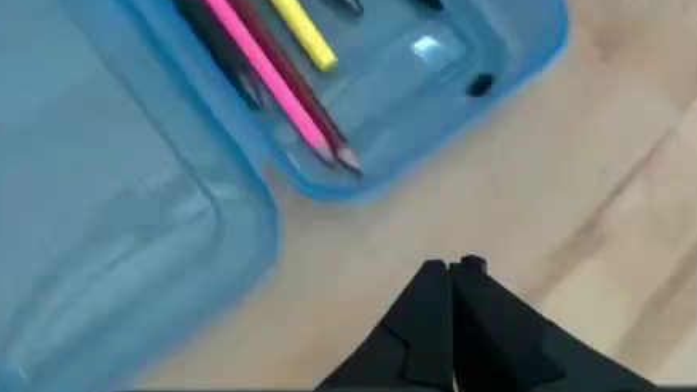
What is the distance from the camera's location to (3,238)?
0.194 meters

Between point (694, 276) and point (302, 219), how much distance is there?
0.604 feet

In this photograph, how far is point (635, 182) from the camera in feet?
0.763

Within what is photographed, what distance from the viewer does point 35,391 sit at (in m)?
0.188

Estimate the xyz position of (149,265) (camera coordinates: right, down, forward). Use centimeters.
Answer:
(-7.3, 2.6, 19.9)

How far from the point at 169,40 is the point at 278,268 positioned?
0.100 metres

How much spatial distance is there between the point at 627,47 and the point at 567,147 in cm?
6.5

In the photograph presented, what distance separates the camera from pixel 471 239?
0.713 feet

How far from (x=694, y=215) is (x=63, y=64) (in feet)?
0.928

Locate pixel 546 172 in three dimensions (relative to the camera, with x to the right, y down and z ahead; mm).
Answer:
(90, -10, 227)

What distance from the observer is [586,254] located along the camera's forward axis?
22.3cm

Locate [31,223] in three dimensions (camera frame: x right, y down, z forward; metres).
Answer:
(-0.114, 0.010, 0.196)

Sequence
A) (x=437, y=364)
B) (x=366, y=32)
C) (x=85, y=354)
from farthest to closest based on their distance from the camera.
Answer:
(x=366, y=32) > (x=85, y=354) > (x=437, y=364)

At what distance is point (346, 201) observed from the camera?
0.697 ft

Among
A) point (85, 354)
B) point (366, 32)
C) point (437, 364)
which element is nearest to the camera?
point (437, 364)

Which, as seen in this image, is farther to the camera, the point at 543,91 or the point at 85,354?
the point at 543,91

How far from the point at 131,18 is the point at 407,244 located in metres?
0.142

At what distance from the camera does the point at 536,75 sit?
23.3 centimetres

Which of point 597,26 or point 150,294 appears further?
point 597,26

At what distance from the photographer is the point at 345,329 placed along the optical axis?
0.205m

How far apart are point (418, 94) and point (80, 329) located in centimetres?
15.8

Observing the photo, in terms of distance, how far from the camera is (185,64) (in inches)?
8.23
